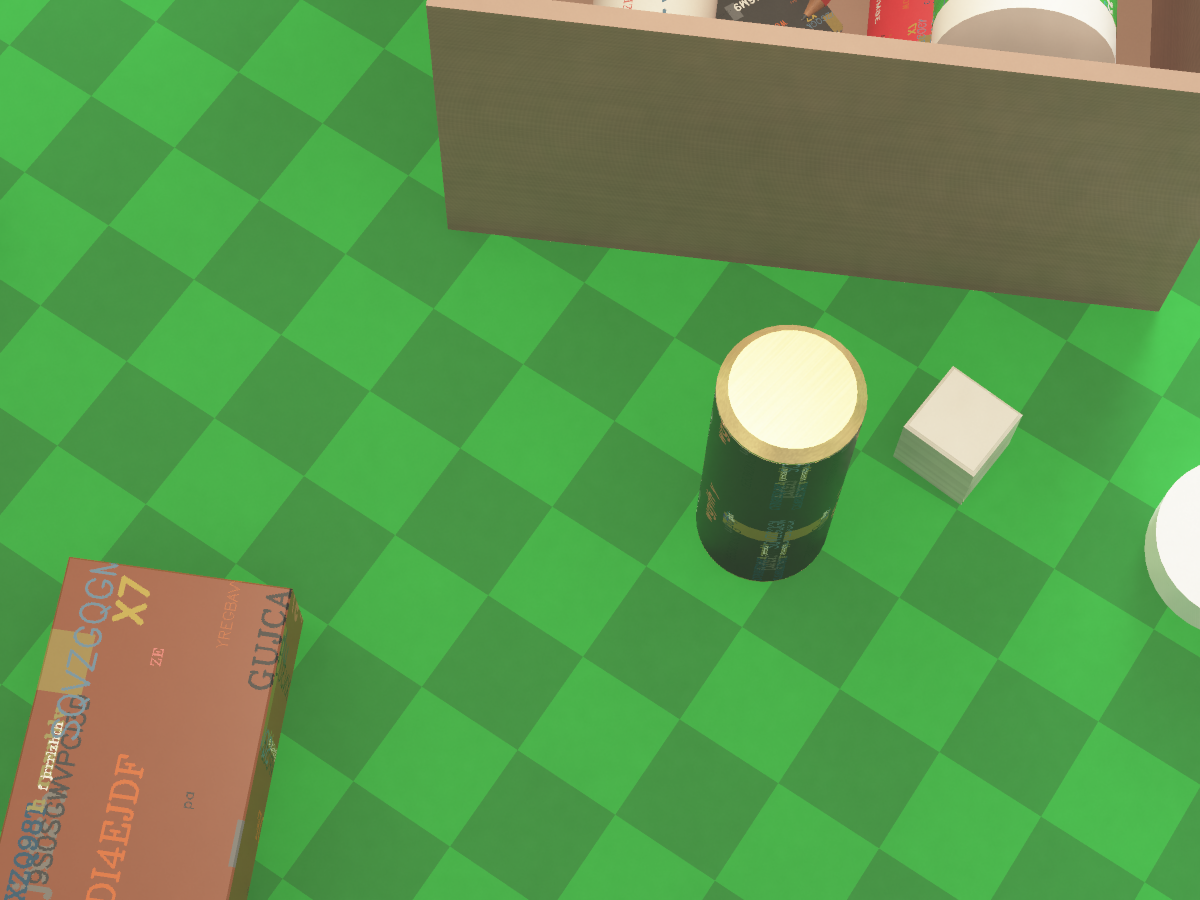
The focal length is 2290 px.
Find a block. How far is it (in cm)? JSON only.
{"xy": [957, 435], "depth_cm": 90.0}
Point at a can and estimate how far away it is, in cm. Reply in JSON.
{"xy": [778, 450], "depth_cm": 78.9}
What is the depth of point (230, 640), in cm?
85.6
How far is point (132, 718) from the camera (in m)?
0.844
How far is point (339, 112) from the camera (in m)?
0.989
